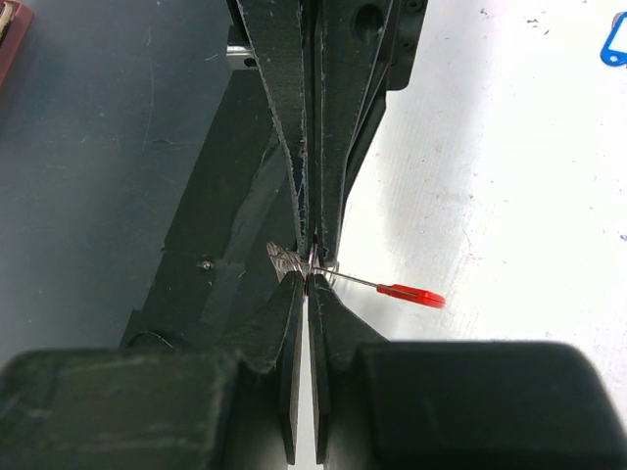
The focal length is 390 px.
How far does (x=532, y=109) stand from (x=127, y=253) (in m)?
0.409

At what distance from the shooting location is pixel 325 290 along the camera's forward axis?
121mm

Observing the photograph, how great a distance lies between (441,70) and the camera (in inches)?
13.81

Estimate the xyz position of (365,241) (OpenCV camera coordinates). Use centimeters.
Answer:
(4.8, 0.7, 34.1)

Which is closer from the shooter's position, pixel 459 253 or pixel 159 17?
pixel 459 253

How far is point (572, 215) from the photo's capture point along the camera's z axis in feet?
0.991

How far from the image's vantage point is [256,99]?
396 millimetres

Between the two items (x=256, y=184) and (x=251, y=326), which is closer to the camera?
(x=251, y=326)

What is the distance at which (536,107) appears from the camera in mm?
323

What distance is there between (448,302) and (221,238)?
0.215 metres

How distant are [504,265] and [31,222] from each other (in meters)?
0.505

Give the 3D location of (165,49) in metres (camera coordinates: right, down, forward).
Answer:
(-0.168, -0.212, 0.440)

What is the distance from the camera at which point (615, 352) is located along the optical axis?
279 mm

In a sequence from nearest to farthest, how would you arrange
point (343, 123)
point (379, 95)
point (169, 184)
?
point (343, 123) < point (379, 95) < point (169, 184)

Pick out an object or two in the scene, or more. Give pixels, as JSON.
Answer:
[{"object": "keyring", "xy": [290, 259]}]

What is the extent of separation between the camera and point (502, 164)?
0.323 m

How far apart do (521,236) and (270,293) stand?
21.8 centimetres

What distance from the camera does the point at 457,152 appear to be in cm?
33.4
